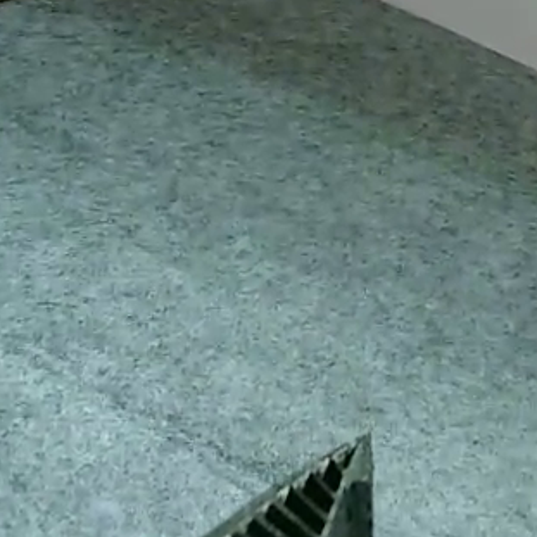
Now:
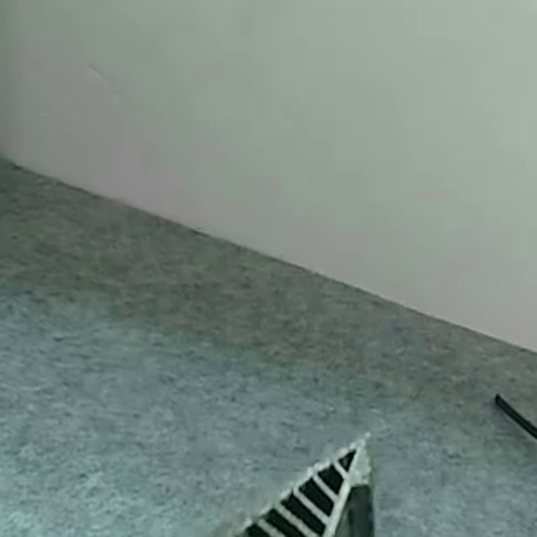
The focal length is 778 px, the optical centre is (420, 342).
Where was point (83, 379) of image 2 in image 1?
[228, 138]
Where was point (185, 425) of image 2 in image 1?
[331, 195]
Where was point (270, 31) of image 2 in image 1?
out of view
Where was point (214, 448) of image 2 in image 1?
[360, 221]
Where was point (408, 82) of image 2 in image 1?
out of view
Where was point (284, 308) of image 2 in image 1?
[431, 76]
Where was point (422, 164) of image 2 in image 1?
out of view
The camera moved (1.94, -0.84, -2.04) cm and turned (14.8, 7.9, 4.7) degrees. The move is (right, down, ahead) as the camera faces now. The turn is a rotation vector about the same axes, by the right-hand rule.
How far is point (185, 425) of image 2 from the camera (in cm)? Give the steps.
Match in image 1: (331, 195)
Lens distortion: small
With the camera's turn undone = (331, 195) rotated by (-14.8, -7.9, -4.7) degrees = (218, 409)
Disparity in x = 218 - 185 = 33 px
Pixels from centre = 218 - 420 = -202 px
Depth = (focal length * move right - pixels from centre * move ahead) / disparity = (778 * 1.94 - (-202) * (-2.04)) / 33 = (1509.32 - 412.08) / 33 = 1097.24 / 33 = 33.2 cm
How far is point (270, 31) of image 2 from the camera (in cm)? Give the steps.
Match in image 1: out of view, so can't triangulate
Depth: about 42.8 cm
